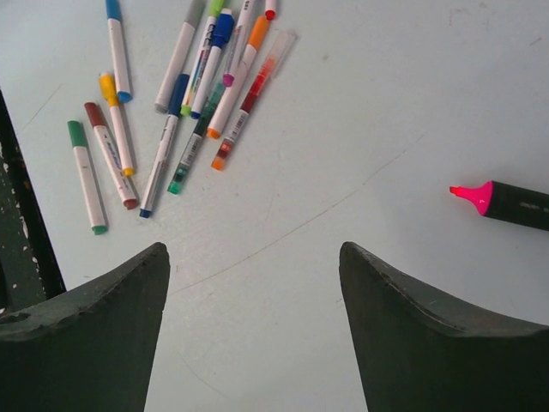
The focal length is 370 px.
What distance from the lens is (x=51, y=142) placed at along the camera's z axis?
377 millimetres

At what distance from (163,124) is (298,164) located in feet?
0.459

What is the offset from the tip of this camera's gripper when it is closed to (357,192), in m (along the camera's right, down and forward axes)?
(0.077, -0.029, 0.162)

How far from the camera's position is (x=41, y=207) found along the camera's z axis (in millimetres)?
367

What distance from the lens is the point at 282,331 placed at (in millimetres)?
304

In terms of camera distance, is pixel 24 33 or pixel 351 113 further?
pixel 24 33

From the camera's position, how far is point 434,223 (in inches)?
11.66

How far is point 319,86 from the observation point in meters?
0.331

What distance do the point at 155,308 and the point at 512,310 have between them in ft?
0.869

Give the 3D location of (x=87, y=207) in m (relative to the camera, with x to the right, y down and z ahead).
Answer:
(-0.180, 0.001, 0.345)

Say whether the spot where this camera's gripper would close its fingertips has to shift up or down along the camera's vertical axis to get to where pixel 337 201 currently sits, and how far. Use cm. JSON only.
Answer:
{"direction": "up", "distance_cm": 2.2}

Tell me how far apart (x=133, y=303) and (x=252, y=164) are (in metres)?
0.237

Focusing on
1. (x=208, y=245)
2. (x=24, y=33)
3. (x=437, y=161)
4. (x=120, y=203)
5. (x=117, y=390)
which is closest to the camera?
(x=117, y=390)

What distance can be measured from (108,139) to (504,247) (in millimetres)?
359

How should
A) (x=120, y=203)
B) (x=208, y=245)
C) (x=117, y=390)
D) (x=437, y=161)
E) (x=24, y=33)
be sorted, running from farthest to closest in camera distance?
(x=24, y=33), (x=120, y=203), (x=208, y=245), (x=437, y=161), (x=117, y=390)

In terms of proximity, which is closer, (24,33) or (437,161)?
(437,161)

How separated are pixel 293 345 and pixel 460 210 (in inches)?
6.67

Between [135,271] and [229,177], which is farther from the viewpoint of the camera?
[229,177]

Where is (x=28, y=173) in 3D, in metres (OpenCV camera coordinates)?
(-0.261, -0.034, 0.376)

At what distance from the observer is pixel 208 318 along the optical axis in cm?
31.8

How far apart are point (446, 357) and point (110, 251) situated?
33.6 centimetres

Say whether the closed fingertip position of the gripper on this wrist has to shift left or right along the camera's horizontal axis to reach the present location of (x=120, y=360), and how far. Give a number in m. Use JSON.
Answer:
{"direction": "left", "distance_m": 0.031}

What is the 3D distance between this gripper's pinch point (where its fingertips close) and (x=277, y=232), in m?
0.169

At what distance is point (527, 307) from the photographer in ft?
0.905

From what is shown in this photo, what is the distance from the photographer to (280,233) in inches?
12.49

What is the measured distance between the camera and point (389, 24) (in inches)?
12.92

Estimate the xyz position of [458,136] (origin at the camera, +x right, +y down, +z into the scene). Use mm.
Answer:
(147, -56, 303)
